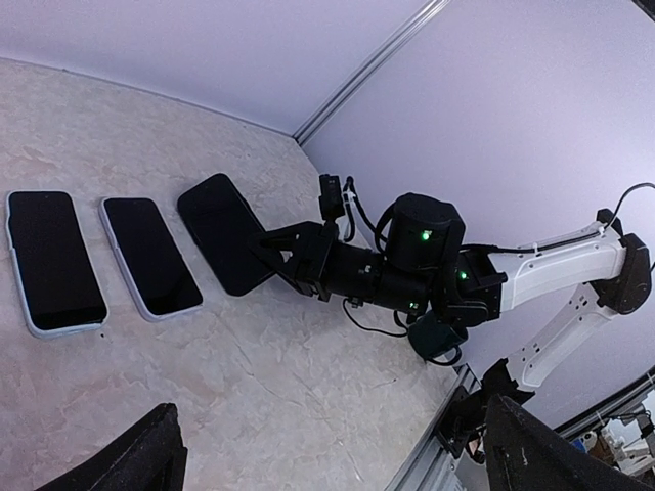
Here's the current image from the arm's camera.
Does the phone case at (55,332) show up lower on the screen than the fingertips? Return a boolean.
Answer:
false
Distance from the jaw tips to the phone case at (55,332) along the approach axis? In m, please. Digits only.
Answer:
0.105
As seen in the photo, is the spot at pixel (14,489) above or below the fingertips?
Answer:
below
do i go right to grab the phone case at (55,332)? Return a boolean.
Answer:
false
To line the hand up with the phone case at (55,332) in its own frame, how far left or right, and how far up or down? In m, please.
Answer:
left: 0.211; down: 0.069
